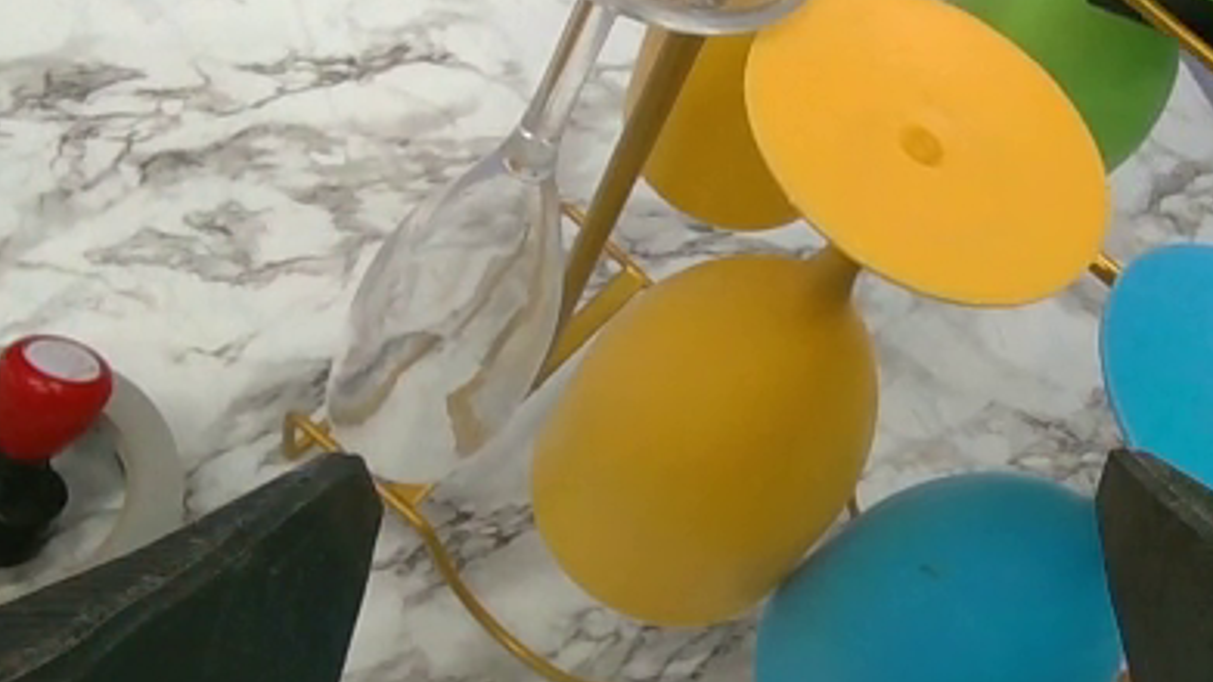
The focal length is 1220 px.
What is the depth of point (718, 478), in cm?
28.2
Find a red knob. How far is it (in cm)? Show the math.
Position in the image: (48, 385)
Opposite edges: (13, 458), (72, 342)
Apparent size = √((72 - 13)² + (458 - 342)²) = 130 px
True size ≈ 4.4 cm
Distance = focal length × true size / apparent size = 1220 × 4.4 / 130 = 41.3 cm
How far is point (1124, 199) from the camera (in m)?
0.771
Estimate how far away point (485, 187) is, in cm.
30.4
